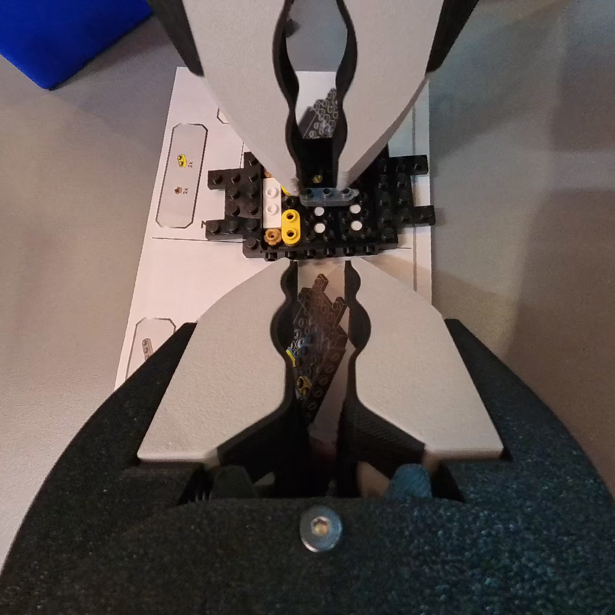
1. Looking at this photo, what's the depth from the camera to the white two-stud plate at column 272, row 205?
15.1 centimetres
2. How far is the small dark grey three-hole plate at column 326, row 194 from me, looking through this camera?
14.5 centimetres
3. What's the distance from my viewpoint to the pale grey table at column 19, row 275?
16.4 centimetres
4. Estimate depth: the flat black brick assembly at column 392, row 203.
14.4 centimetres
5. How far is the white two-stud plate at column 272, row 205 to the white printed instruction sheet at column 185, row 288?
5.3 centimetres
